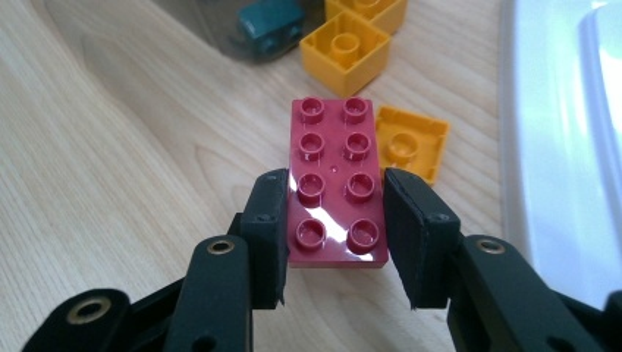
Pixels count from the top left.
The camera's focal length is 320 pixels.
In camera coordinates, the yellow four-stud block at pixel <345, 50> has a depth of sixteen centimetres.
The photo places pixel <505, 88> at a depth of fifteen centimetres.
The red eight-stud brick at pixel <338, 182> is at a depth of eleven centimetres.
Seen from the camera, pixel <467, 53> lies further off than pixel <91, 269> by about four centimetres.
The estimated distance from the yellow four-stud block at pixel <345, 50> to the red eight-stud brick at pixel <338, 182> is eight centimetres.
The camera sees pixel <279, 280> at a depth of eight centimetres.
The camera depth at pixel <616, 213> is twelve centimetres.
From the viewpoint, pixel <263, 78> is farther than pixel <107, 226> by approximately three centimetres.
